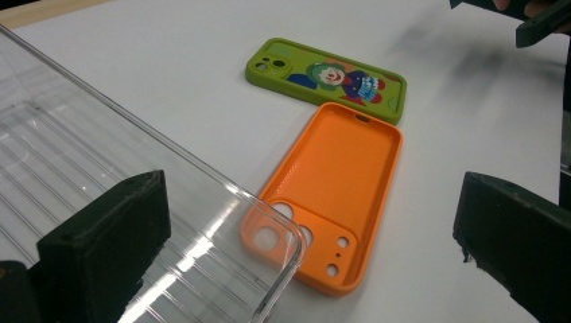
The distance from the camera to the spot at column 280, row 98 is 26.7 centimeters.
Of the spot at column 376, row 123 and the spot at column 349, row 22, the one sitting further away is the spot at column 349, row 22.
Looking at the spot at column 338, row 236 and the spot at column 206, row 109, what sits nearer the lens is the spot at column 338, row 236.
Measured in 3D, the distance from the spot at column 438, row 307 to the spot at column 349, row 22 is 35.0 centimeters.
